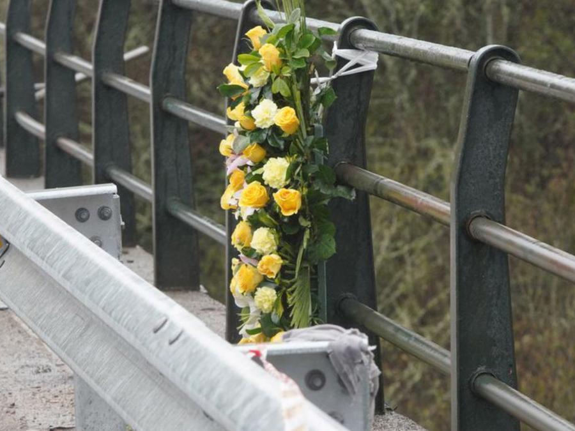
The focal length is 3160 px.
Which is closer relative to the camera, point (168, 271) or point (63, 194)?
point (63, 194)

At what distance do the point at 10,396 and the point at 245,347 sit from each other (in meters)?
4.06

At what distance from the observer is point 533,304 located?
121 feet

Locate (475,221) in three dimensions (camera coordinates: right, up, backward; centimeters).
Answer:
(42, -1, -703)

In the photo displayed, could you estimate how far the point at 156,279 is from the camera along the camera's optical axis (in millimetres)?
11717

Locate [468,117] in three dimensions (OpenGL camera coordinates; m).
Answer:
(0.40, 0.21, -6.92)

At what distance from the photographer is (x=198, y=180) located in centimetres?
3747

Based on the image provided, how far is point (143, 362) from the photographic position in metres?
4.88

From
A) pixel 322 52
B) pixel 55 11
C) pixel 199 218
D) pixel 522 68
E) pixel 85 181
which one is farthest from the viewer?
pixel 85 181

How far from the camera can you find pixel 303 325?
8.09 m

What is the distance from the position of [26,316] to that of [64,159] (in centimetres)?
899

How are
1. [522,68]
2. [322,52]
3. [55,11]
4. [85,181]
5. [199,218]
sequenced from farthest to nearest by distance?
[85,181] > [55,11] > [199,218] > [322,52] > [522,68]

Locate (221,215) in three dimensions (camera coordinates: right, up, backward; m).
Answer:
(-0.78, 0.00, -37.38)

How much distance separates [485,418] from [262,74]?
1230mm

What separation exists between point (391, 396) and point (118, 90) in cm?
2340

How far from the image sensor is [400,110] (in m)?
37.7

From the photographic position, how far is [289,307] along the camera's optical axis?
8.19 metres

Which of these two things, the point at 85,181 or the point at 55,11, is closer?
the point at 55,11

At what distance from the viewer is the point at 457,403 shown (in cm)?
717

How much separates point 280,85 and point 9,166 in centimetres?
866

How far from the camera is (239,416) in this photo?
3.77m

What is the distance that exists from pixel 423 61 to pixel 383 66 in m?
30.9

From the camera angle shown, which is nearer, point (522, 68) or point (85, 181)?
point (522, 68)
